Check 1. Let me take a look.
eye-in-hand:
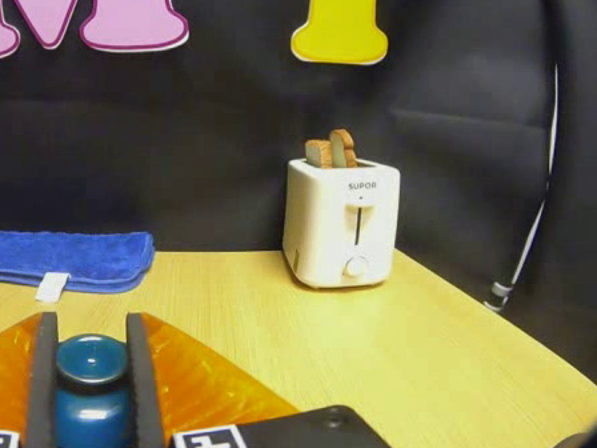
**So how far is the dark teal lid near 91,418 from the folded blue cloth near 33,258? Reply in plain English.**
~56 centimetres

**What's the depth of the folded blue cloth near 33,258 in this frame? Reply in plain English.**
I'd estimate 55 centimetres.

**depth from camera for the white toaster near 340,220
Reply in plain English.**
About 52 centimetres from the camera.

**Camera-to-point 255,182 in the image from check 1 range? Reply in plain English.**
That's 69 centimetres.

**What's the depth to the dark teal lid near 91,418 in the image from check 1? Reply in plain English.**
It's about 10 centimetres away.

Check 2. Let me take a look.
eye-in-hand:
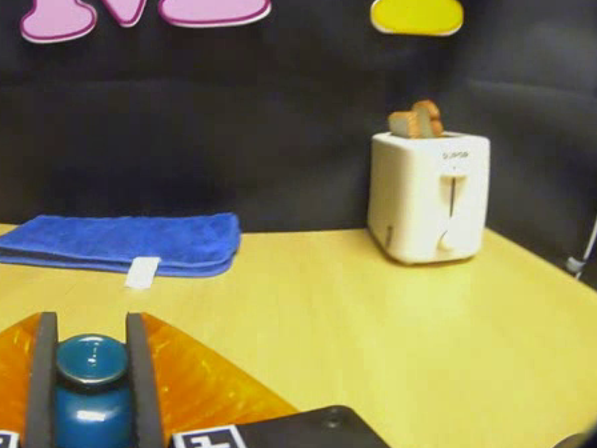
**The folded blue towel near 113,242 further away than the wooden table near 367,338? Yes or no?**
Yes

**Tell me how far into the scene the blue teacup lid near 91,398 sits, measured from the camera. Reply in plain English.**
Looks like 11 centimetres.

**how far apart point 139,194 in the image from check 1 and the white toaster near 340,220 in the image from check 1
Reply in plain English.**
Just about 33 centimetres.

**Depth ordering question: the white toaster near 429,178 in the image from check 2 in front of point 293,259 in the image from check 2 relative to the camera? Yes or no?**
Yes

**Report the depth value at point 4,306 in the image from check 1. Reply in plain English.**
Around 43 centimetres.

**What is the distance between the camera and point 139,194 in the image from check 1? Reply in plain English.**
Looks like 65 centimetres.

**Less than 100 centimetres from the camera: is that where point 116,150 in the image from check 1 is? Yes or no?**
Yes

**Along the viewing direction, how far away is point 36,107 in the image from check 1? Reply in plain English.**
Roughly 54 centimetres.

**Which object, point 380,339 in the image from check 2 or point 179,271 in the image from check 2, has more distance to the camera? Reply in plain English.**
My answer is point 179,271 in the image from check 2.

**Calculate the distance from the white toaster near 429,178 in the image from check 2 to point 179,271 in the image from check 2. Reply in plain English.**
About 34 centimetres apart.

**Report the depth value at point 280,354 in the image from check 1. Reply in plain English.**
Around 42 centimetres.

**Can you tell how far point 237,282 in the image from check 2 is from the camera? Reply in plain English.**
About 54 centimetres from the camera.

